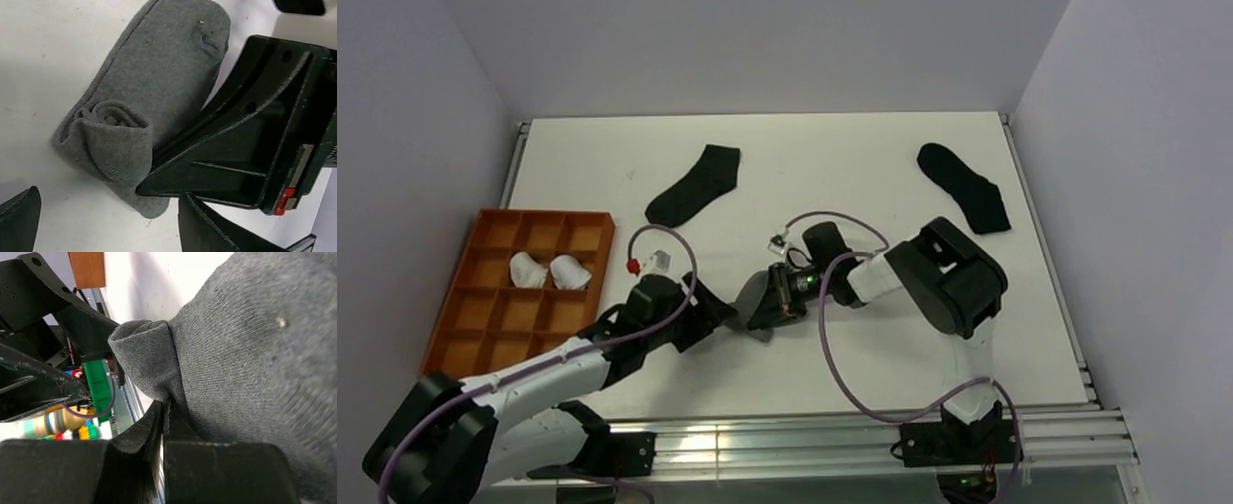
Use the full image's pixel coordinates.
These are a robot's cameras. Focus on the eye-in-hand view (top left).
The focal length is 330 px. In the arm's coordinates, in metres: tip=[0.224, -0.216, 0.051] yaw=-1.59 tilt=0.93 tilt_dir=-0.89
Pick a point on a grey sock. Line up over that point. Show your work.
Grey sock: pixel (146, 99)
Spot straight below the gripper: (54, 172)
Error right in the picture ≈ 0.066 m
Error up in the picture ≈ 0.033 m
Picture right, in the arm's axes = (cos(yaw), sin(yaw)) = (cos(-1.59), sin(-1.59)) = (-0.019, -1.000)
Picture up, in the arm's axes = (-sin(yaw), cos(yaw)) = (1.000, -0.019)
Move = error right × picture right + error up × picture up = 0.066 × (-0.019, -1.000) + 0.033 × (1.000, -0.019) = (0.032, -0.067) m
Goal = tip + move = (0.224, -0.216) + (0.032, -0.067) = (0.256, -0.283) m
Distance to move = √(0.032² + (-0.067)²) = 0.074 m
Lined up already (within 0.02 m)? 0.074 ≥ 0.02, so no
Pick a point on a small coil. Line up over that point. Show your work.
Small coil: pixel (110, 136)
Spot straight below the gripper: (54, 172)
Error right in the picture ≈ 0.016 m
Error up in the picture ≈ 0.022 m
Picture right, in the arm's axes = (cos(yaw), sin(yaw)) = (cos(-1.59), sin(-1.59)) = (-0.019, -1.000)
Picture up, in the arm's axes = (-sin(yaw), cos(yaw)) = (1.000, -0.019)
Move = error right × picture right + error up × picture up = 0.016 × (-0.019, -1.000) + 0.022 × (1.000, -0.019) = (0.022, -0.016) m
Goal = tip + move = (0.224, -0.216) + (0.022, -0.016) = (0.246, -0.232) m
Distance to move = √(0.022² + (-0.016)²) = 0.027 m
Lined up already (within 0.02 m)? 0.027 ≥ 0.02, so no
